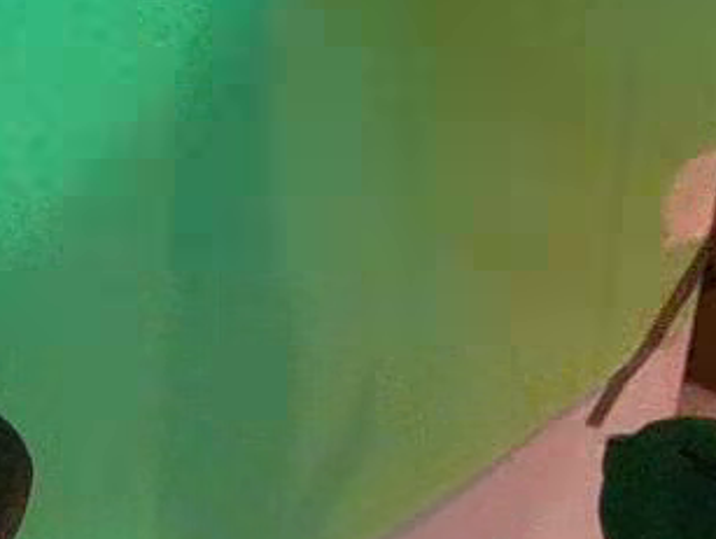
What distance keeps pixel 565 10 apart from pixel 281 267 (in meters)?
0.137

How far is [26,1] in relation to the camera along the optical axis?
0.690ft

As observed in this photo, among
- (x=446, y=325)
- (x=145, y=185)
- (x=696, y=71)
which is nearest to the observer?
(x=145, y=185)

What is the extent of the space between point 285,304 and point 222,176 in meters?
0.054

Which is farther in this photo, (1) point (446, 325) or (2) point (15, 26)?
(1) point (446, 325)

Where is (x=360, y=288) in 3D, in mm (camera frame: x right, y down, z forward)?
(0, 7, 321)

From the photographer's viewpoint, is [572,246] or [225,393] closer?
[225,393]

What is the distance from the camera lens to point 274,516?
33.4 centimetres

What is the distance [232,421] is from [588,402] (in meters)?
0.228

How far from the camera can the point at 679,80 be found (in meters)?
0.417

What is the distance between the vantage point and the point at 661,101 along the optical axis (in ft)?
1.358

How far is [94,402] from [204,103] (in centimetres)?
8.7

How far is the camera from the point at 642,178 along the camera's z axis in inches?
16.83

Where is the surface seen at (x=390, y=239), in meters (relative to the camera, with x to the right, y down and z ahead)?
(0.010, -0.010, 0.322)

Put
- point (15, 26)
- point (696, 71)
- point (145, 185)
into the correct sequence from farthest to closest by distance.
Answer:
point (696, 71) > point (145, 185) > point (15, 26)

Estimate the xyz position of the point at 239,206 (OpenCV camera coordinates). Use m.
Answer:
(-0.034, -0.018, 0.270)

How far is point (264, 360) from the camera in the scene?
30.1 centimetres

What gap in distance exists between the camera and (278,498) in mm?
333

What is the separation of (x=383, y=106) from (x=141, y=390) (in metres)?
0.112

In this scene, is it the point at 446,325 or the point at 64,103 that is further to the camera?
the point at 446,325

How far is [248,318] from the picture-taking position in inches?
11.40

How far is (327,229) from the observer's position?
300mm

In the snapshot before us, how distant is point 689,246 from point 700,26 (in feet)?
0.369
